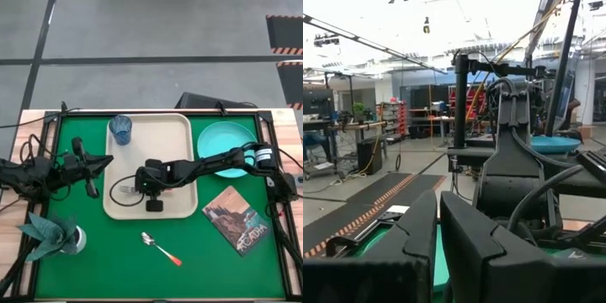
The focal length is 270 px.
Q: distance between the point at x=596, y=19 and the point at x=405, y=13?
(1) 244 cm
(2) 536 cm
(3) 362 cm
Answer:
3
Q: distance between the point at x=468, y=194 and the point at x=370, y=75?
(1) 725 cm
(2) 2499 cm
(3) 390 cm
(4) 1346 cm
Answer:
3
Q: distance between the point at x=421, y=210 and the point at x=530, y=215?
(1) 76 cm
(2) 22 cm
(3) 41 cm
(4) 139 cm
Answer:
2
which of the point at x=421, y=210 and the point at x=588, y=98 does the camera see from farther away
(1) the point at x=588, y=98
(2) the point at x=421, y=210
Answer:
1
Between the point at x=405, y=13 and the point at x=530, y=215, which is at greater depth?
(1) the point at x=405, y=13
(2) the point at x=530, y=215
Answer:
1
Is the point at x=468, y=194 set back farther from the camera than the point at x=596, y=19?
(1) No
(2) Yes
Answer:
1
